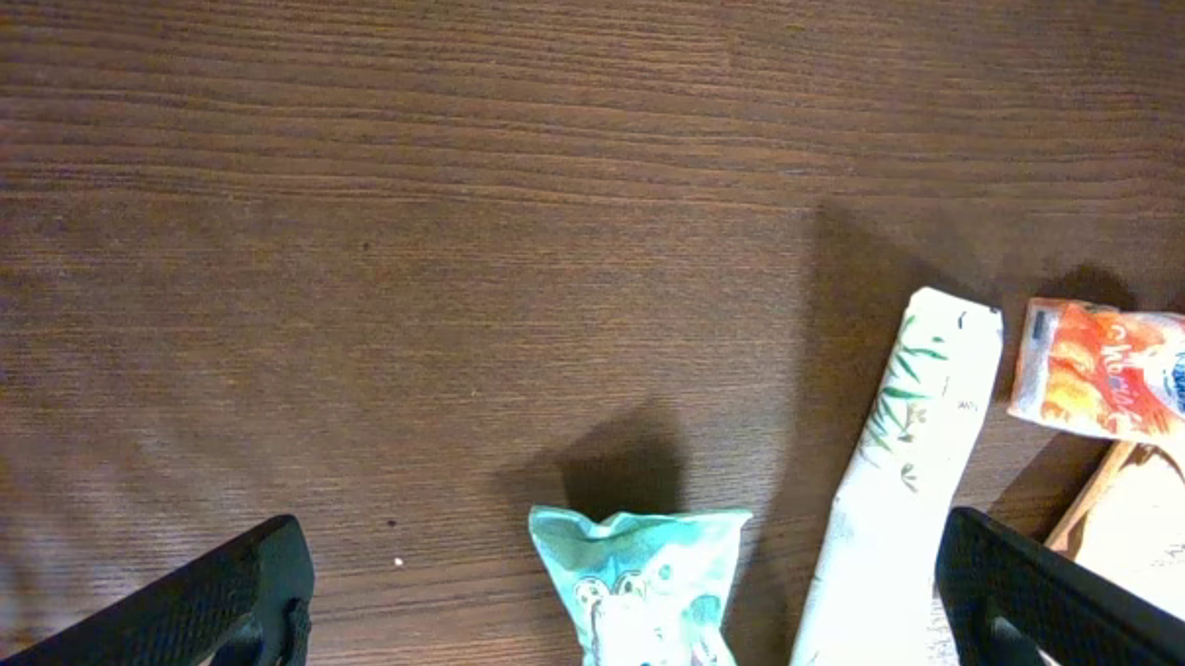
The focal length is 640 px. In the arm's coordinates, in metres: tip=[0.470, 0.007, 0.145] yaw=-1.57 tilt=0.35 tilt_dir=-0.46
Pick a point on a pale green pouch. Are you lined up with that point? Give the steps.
Pale green pouch: pixel (641, 567)
Spot straight below the gripper: (561, 351)
Offset right in the image: about 0.026 m
Offset up in the image: about -0.073 m
Image right, in the arm's axes = (cos(yaw), sin(yaw)) = (cos(-1.57), sin(-1.57)) = (0.001, -1.000)
Image up, in the arm's axes = (-sin(yaw), cos(yaw)) = (1.000, 0.001)
Move = offset right * image right + offset up * image up = 0.026 * (0.001, -1.000) + (-0.073) * (1.000, 0.001) = (-0.073, -0.026) m
Target = tip + move = (0.470, 0.007) + (-0.073, -0.026) = (0.397, -0.019) m
Length of the move = sqrt((-0.073)^2 + (-0.026)^2) = 0.077 m
Lined up (within 0.02 m)? 0.077 >= 0.02, so no
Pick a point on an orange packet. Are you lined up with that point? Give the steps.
Orange packet: pixel (1121, 377)
Spot straight below the gripper: (561, 351)
Offset right in the image: about 0.225 m
Offset up in the image: about -0.009 m
Image right, in the arm's axes = (cos(yaw), sin(yaw)) = (cos(-1.57), sin(-1.57)) = (0.001, -1.000)
Image up, in the arm's axes = (-sin(yaw), cos(yaw)) = (1.000, 0.001)
Move = offset right * image right + offset up * image up = 0.225 * (0.001, -1.000) + (-0.009) * (1.000, 0.001) = (-0.009, -0.225) m
Target = tip + move = (0.470, 0.007) + (-0.009, -0.225) = (0.461, -0.218) m
Length of the move = sqrt((-0.009)^2 + (-0.225)^2) = 0.225 m
Lined up (within 0.02 m)? 0.225 >= 0.02, so no
